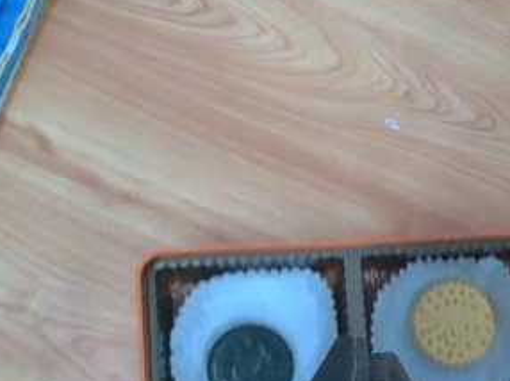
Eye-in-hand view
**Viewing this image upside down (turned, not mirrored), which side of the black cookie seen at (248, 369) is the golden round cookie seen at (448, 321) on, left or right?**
left

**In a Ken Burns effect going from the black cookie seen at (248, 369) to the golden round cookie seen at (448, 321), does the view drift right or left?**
right

